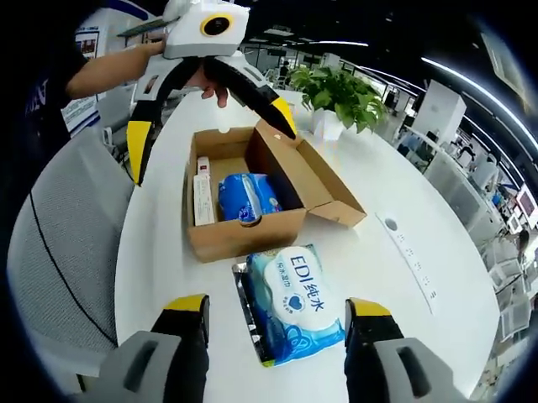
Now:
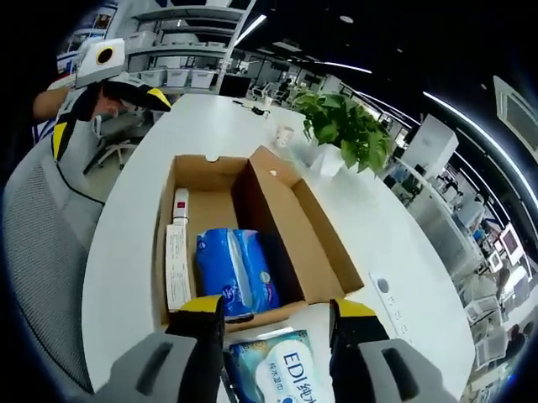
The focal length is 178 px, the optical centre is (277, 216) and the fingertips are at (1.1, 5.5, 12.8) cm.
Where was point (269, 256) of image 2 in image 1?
[277, 189]
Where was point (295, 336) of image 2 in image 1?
[302, 246]
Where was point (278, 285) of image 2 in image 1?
[285, 208]
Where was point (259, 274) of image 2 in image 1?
[268, 199]
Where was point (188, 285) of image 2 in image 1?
[212, 210]
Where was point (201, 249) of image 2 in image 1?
[222, 191]
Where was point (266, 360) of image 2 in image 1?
[275, 260]
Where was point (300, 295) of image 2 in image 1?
[301, 206]
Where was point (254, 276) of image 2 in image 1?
[264, 200]
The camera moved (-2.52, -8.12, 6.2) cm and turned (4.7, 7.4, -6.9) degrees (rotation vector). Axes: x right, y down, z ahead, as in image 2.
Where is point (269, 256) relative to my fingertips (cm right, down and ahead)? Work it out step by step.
Match in image 1: (277, 189)
Lens distortion: small
With the camera's turn undone = (277, 189) rotated by (-4.7, -7.4, 6.9) degrees = (256, 202)
Parallax in y = 202 - 256 = -54 px
Pixels from centre = 202 - 216 = -14 px
Depth = (focal length * move down - pixels from centre * move ahead) / parallax = (178 * (-8.12) - (-14) * 6.2) / (-54) = (-1445.36 - (-86.8)) / (-54) = -1358.56 / (-54) = 25.2 cm
Right of the camera: about -1.2 cm
Down from the camera: about 5.8 cm
Offset = (right, down, depth) - fingertips = (-1.2, 5.8, 25.2) - (1.1, 5.5, 12.8) = (-2.3, 0.3, 12.4) cm
If I closed now, would that point be between the fingertips? no
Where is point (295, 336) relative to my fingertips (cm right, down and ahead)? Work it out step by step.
Match in image 1: (302, 246)
Lens distortion: too large to triangulate
Depth: about 17.9 cm
Right of the camera: about 2.2 cm
Down from the camera: about 14.6 cm
Offset = (right, down, depth) - fingertips = (2.2, 14.6, 17.9) - (1.1, 5.5, 12.8) = (1.1, 9.1, 5.1) cm
If I closed now, would that point be between the fingertips? no
